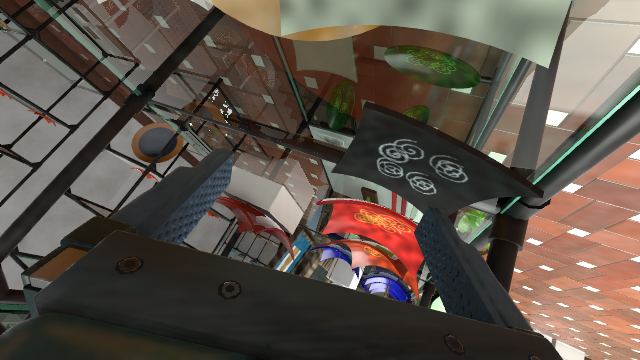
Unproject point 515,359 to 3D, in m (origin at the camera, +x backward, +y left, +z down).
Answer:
(-0.060, -0.044, 0.040)

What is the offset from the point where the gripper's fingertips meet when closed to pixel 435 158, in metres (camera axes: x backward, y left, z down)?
(-0.013, -0.066, -0.021)

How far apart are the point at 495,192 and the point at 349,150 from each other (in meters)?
0.10

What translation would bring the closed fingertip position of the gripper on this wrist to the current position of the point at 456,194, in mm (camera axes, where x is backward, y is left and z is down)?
(-35, -91, 2)

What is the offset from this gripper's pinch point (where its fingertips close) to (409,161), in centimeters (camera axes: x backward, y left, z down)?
(-2.9, -5.6, -2.1)

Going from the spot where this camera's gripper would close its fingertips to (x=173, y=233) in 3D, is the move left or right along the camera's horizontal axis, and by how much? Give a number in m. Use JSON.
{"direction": "left", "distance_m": 0.056}

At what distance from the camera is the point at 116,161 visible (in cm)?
278.2

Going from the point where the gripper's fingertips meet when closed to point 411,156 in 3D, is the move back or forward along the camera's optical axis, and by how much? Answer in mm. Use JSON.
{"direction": "forward", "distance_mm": 23}

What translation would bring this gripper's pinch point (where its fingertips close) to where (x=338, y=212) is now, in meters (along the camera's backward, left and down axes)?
(-0.189, -0.019, 0.033)

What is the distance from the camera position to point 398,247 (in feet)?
1.15

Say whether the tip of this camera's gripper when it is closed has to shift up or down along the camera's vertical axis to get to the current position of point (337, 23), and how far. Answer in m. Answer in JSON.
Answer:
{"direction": "up", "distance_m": 0.072}

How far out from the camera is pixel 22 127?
2.10 meters

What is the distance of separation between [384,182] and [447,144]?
3.17 inches

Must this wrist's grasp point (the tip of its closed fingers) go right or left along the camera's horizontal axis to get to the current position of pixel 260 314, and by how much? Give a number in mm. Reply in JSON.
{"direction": "left", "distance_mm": 17}

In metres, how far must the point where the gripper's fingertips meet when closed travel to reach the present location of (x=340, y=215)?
0.20

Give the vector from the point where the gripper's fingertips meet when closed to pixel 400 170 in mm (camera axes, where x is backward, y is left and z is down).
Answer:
(-45, -54, -15)

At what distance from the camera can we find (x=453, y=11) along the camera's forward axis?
88mm

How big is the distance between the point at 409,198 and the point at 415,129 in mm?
91

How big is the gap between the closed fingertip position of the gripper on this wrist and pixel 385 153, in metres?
0.06

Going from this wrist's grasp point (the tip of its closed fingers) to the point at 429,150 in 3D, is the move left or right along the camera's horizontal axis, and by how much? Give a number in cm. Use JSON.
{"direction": "right", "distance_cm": 6.1}
